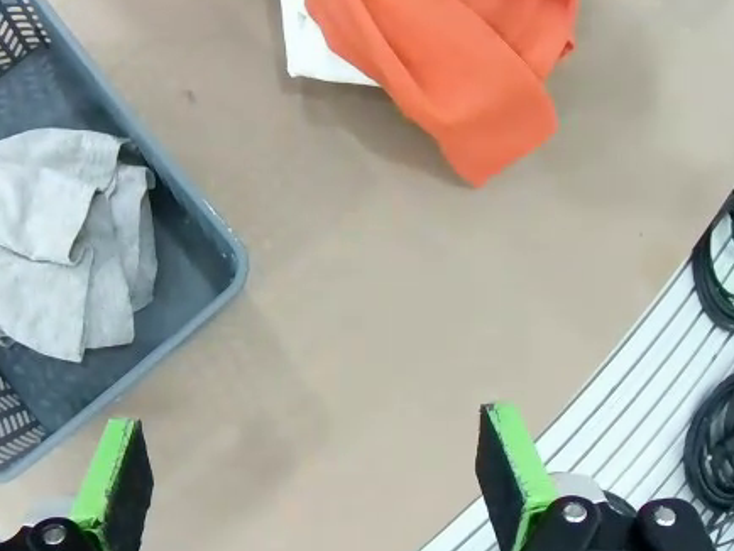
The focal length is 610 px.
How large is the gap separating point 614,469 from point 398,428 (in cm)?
34.2

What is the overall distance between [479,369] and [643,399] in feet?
1.015

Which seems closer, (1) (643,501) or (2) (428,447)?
(2) (428,447)

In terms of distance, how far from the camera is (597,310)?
1.699 ft

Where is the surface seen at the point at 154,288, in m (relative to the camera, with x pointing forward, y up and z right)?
(0.459, -0.011, -0.165)

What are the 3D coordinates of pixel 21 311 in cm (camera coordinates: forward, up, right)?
(35.7, -2.7, -22.6)

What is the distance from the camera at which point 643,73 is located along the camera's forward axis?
1.808ft

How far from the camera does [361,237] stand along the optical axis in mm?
489

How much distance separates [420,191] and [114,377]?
0.945 ft

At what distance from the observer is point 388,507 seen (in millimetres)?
474

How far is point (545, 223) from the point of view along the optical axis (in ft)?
1.695

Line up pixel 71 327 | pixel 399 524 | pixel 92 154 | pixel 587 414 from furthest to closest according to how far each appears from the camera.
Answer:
pixel 587 414, pixel 399 524, pixel 92 154, pixel 71 327

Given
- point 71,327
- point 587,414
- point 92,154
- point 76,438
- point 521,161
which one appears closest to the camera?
point 71,327

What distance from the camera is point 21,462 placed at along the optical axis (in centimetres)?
31.7

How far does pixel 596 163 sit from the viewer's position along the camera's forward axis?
0.531m

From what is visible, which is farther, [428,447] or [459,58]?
[428,447]

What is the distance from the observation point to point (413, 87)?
16.01 inches

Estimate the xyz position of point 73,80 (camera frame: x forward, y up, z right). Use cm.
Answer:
(45.8, 16.4, -24.7)

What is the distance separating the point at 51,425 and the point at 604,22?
62.7 centimetres

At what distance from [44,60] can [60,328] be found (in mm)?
251

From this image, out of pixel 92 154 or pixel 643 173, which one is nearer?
pixel 92 154

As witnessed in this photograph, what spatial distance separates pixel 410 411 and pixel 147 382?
20.8 centimetres

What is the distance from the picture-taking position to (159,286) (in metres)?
0.460
